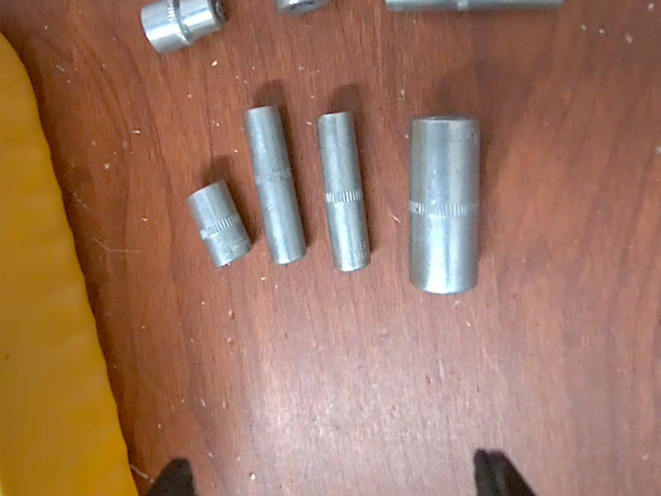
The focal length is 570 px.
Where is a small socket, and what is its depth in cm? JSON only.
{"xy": [180, 19], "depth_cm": 17.5}
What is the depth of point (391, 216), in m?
0.177
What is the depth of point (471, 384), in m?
0.176
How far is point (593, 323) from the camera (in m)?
0.164
